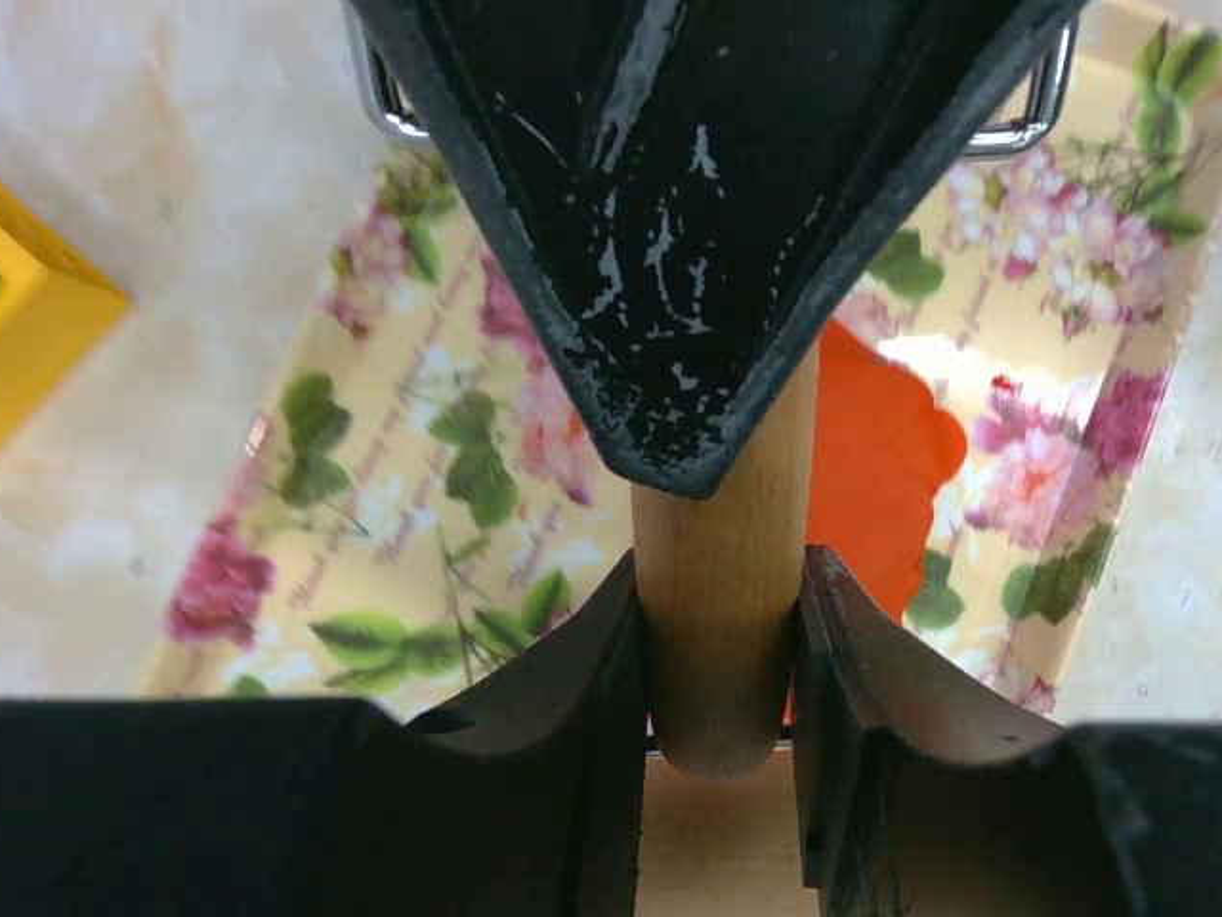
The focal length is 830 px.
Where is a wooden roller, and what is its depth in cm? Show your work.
Position in the image: (722, 543)
Opposite edges: (633, 553), (801, 566)
Size in pixels = sqrt((801 - 633)^2 + (566 - 553)^2) = 169 px
Real size: about 2.3 cm
Distance = focal length * real size / size in pixels = 830 * 2.3 / 169 = 11.3 cm
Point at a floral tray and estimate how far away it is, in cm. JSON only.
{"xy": [419, 530], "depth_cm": 22.0}
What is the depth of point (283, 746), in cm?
3.3
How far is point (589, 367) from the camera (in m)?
0.08
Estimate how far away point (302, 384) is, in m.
0.22
